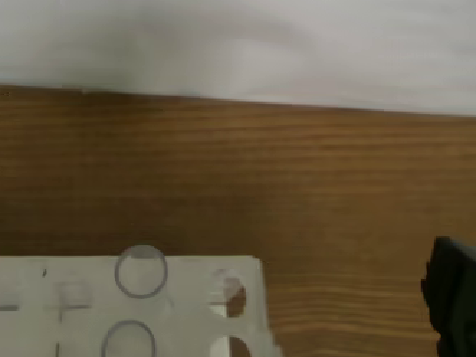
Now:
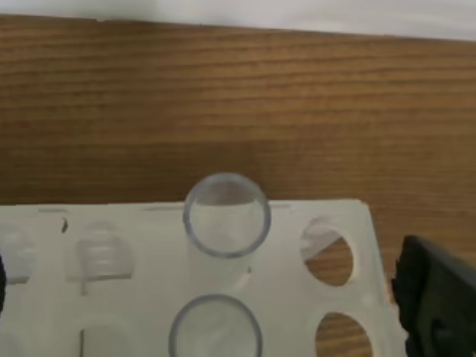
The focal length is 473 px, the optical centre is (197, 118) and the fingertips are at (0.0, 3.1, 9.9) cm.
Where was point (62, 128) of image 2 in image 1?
[50, 184]
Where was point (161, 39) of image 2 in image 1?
[134, 109]
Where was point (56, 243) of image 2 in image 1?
[38, 284]
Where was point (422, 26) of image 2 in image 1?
[352, 100]
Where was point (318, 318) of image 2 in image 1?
[223, 340]
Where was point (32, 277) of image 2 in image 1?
[21, 306]
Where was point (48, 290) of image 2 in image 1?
[31, 315]
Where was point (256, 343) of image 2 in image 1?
[151, 354]
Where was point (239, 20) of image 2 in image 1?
[201, 93]
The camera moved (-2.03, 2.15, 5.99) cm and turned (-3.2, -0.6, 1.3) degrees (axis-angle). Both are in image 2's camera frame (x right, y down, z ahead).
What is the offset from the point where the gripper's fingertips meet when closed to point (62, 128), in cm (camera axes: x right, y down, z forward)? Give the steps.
Same point in image 1: (50, 184)
Lens distortion: small
Corrected for the turn = (50, 184) rotated by (3.2, 0.6, -1.3) degrees = (58, 160)
Shift in y = 160 - 128 = 32 px
Pixels from centre = 160 - 118 = 42 px
Depth = (focal length * move down - pixels from centre * move ahead) / shift = (473 * 2.15 - 42 * 5.99) / 32 = (1016.95 - 251.58) / 32 = 765.37 / 32 = 23.9 cm
Right of the camera = (x - centre x) * depth / focal length = (62 - 197) * 23.9 / 473 = -6.8 cm
Down from the camera = (y - centre y) * depth / focal length = (128 - 118) * 23.9 / 473 = 0.5 cm
Offset = (right, down, depth) - fingertips = (-6.8, 0.5, 23.9) - (0.0, 3.1, 9.9) = (-6.8, -2.6, 14.0) cm
Is that point where the fingertips would close? no
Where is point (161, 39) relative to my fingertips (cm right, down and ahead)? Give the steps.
Same point in image 1: (134, 109)
Lens distortion: small
Corrected for the turn = (134, 109) rotated by (3.2, 0.6, -1.3) degrees = (138, 84)
Shift in y = 84 - 39 = 45 px
Pixels from centre = 84 - 118 = -34 px
Depth = (focal length * move down - pixels from centre * move ahead) / shift = (473 * 2.15 - (-34) * 5.99) / 45 = (1016.95 - (-203.66)) / 45 = 1220.61 / 45 = 27.1 cm
Right of the camera = (x - centre x) * depth / focal length = (161 - 197) * 27.1 / 473 = -2.1 cm
Down from the camera = (y - centre y) * depth / focal length = (39 - 118) * 27.1 / 473 = -4.5 cm
Offset = (right, down, depth) - fingertips = (-2.1, -4.5, 27.1) - (0.0, 3.1, 9.9) = (-2.1, -7.6, 17.2) cm
Is that point where the fingertips would close? no
